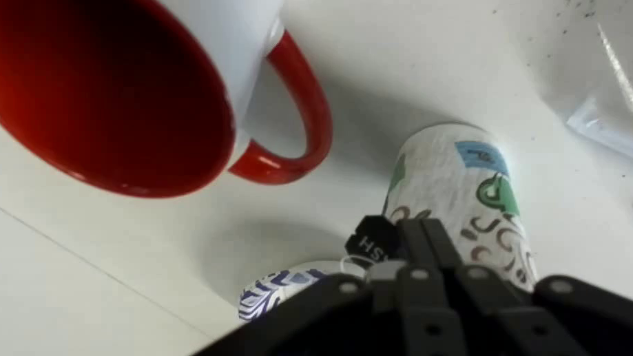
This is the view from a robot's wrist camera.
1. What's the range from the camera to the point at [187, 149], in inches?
7.4 in
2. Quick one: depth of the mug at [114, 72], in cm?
20.3 cm
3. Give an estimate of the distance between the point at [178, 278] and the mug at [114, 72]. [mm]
265 mm
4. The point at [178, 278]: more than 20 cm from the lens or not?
yes
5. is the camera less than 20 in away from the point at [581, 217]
yes
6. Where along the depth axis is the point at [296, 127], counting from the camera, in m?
0.291 m
